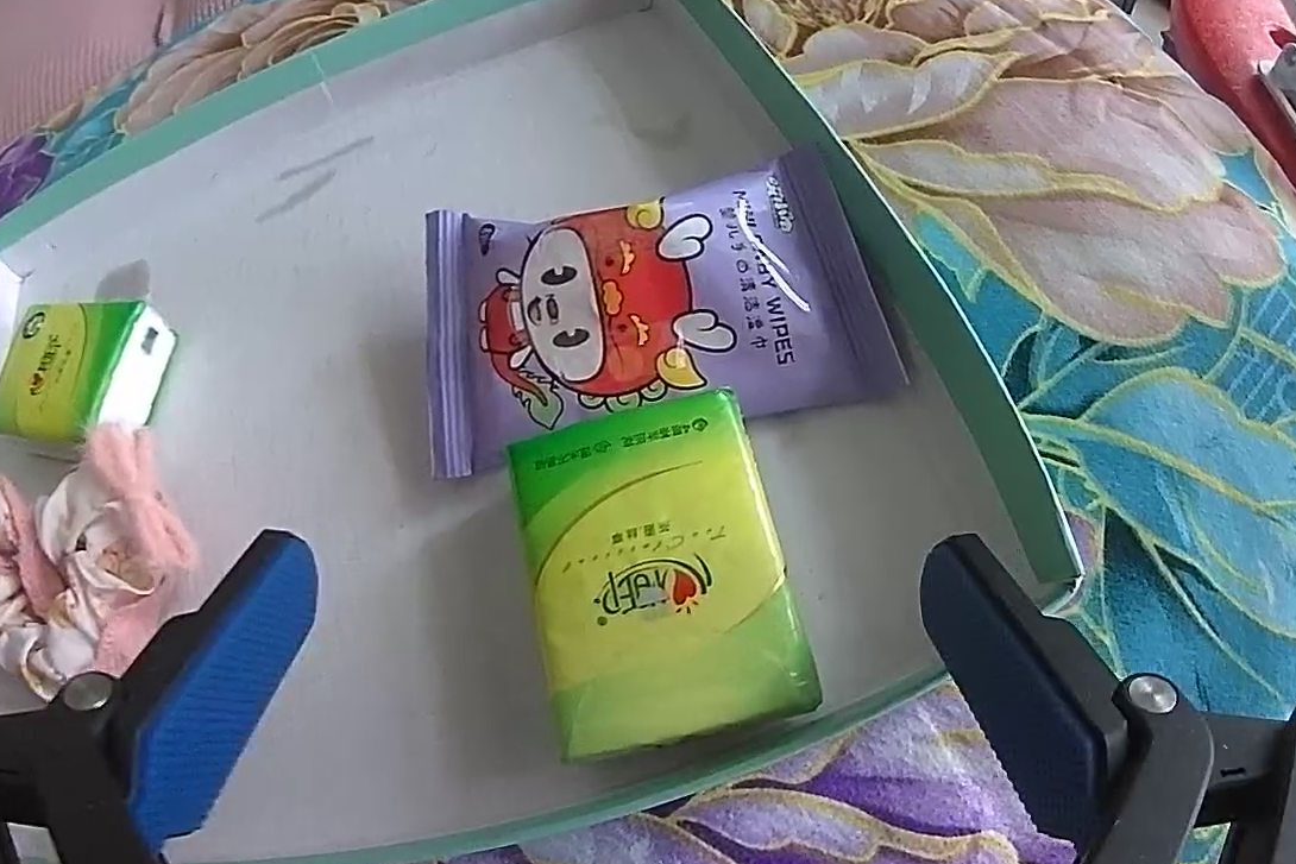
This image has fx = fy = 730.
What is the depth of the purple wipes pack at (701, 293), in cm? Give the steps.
Actual size ≈ 10.1 cm
Edges: (426, 345), (866, 263)
Size in pixels = √((866 − 426)² + (345 − 263)²) = 448 px
Depth = focal length × actual size ÷ size in pixels = 730 × 10.1 ÷ 448 = 16.5 cm
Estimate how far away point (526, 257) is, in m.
0.160
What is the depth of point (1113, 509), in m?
0.131
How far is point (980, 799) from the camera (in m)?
0.111
